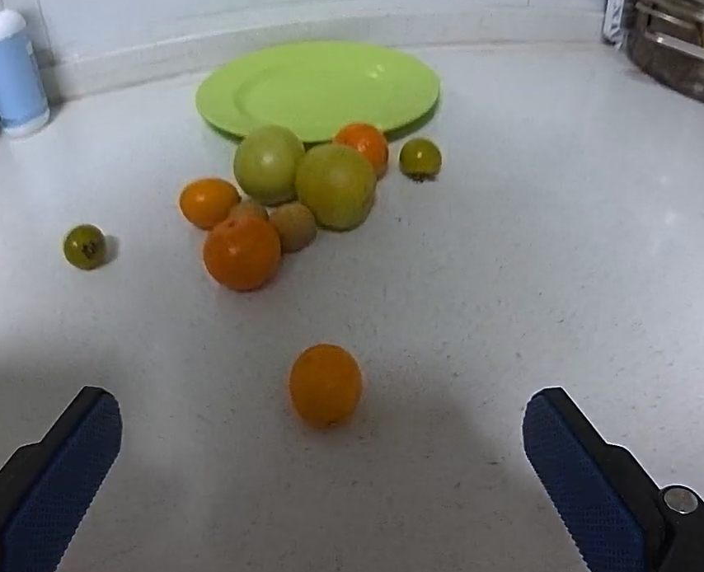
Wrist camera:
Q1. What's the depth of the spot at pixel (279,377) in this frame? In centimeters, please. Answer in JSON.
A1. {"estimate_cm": 24.3}

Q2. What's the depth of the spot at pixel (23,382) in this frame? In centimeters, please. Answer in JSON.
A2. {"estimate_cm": 23.4}

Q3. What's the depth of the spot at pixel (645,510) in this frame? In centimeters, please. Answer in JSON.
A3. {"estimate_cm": 6.8}

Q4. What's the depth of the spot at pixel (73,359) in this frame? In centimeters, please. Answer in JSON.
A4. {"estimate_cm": 24.7}

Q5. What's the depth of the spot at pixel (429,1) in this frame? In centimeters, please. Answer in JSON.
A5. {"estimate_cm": 53.5}

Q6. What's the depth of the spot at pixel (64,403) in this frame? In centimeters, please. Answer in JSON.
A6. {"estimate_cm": 22.7}

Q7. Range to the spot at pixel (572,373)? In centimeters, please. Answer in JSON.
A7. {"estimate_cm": 24.0}

